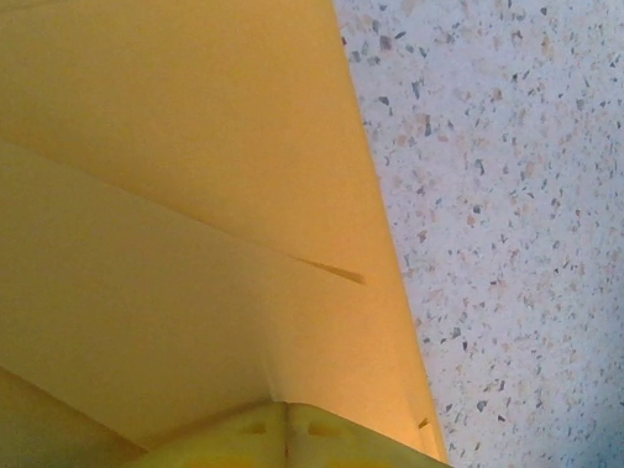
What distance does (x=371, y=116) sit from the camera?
3.98 inches

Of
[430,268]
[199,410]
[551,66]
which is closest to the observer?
[199,410]

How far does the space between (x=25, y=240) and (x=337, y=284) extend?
0.056m

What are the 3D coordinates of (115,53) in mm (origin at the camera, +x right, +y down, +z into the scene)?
(-28, -26, 67)

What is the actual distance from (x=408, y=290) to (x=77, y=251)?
0.073 meters

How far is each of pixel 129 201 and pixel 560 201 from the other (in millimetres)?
130

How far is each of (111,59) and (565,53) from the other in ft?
0.429

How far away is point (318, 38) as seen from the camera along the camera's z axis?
0.293 ft

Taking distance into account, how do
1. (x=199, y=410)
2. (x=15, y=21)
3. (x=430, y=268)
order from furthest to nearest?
(x=430, y=268), (x=199, y=410), (x=15, y=21)

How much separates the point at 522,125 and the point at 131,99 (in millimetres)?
106

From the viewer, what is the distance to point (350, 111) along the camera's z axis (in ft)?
0.315

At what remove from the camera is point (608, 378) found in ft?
0.602

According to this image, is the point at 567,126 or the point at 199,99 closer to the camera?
the point at 199,99

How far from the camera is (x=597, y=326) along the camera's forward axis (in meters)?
0.174

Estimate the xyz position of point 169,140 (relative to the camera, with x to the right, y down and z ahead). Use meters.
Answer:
(-0.022, -0.014, 0.073)

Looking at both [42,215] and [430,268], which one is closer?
[42,215]

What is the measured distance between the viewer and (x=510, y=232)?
0.445 ft

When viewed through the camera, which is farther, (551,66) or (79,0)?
(551,66)

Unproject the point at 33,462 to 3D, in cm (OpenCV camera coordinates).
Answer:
(-4.0, 3.3, 6.5)

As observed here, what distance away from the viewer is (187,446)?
70 mm

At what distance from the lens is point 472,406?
0.432ft

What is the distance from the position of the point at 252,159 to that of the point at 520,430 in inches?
4.84

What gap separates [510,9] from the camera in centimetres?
12.8
